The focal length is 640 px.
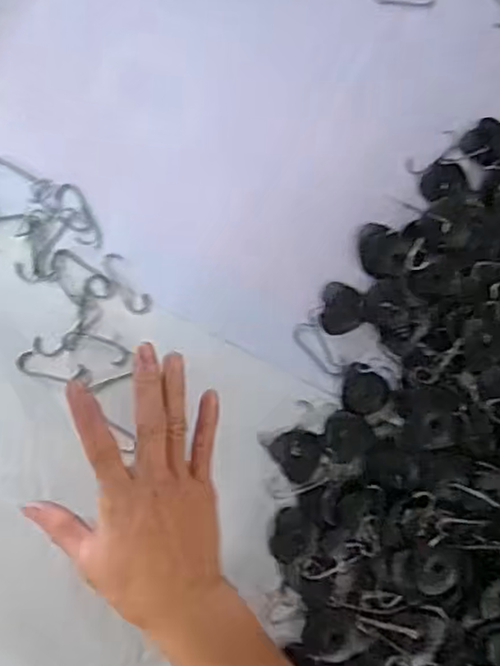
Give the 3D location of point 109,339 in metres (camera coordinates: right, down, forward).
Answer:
(-0.093, 0.004, 0.433)

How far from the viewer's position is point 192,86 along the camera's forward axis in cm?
42.3

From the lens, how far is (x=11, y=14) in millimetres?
412

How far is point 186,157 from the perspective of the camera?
0.427 meters

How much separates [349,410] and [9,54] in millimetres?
333

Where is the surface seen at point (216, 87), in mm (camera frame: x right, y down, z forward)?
(-23, -167, 426)

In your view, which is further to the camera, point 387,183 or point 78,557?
point 387,183

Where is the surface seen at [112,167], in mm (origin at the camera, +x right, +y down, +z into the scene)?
(-91, -110, 423)

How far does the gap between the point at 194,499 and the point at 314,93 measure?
0.283 metres

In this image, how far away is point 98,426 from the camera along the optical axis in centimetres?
38.9

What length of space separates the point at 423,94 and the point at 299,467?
0.922ft

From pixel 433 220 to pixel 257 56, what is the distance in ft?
0.551

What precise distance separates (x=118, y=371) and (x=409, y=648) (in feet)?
0.890

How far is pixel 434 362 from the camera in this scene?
0.445 metres

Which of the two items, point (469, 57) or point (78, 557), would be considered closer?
point (78, 557)

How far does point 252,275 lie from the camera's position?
1.454 feet

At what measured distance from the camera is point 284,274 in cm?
44.5

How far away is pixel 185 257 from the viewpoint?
1.429 ft

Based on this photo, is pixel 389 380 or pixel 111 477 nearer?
pixel 111 477

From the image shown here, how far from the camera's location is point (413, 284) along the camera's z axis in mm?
445

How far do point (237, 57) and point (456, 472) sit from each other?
321 millimetres
